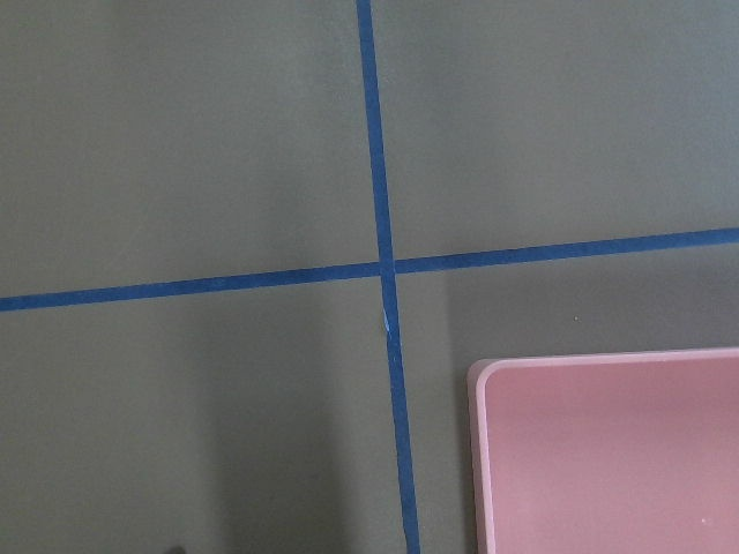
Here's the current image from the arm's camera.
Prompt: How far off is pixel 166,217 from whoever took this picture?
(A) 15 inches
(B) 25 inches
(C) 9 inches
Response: A

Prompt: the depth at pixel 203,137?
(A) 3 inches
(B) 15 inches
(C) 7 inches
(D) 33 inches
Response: B

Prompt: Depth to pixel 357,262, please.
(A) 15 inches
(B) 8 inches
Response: A

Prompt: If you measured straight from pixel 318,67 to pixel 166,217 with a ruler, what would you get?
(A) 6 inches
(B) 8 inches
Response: A

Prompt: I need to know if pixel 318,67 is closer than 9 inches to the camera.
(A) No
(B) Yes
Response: A

